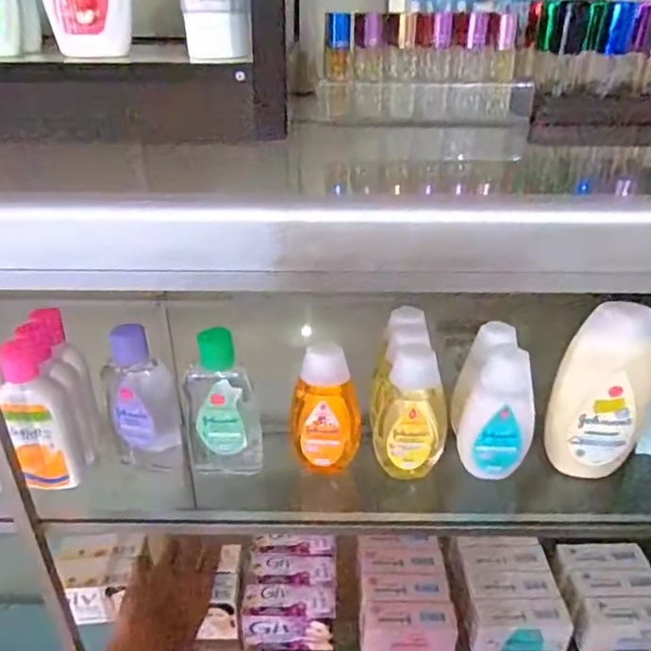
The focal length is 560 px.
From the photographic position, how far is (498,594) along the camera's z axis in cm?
57.7

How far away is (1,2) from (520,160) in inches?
17.48

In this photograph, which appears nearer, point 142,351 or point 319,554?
point 142,351

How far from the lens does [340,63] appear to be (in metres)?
0.478

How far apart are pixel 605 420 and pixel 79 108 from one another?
50.1cm

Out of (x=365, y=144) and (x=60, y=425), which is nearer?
(x=60, y=425)

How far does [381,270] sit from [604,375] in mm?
234

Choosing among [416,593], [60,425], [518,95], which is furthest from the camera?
[416,593]

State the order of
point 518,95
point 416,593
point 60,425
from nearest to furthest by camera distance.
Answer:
point 60,425 → point 518,95 → point 416,593

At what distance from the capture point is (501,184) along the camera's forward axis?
52.8cm

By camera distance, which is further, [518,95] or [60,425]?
[518,95]

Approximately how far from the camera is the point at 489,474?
1.533 ft

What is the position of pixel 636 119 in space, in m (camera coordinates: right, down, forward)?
(0.281, -0.186, 0.509)

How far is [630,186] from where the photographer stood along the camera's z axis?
20.92 inches

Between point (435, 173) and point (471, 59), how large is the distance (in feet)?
0.321

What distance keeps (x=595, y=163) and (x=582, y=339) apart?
19.6cm

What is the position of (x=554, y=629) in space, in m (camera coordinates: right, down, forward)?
(0.225, 0.299, 0.555)

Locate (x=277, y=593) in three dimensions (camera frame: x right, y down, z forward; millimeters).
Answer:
(-48, 268, 563)

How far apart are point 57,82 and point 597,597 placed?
0.692 m

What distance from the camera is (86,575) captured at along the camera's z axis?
592mm

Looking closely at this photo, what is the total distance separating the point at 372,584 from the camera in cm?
57.5

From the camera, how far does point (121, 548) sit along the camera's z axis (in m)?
0.613

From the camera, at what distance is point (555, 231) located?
0.925 feet
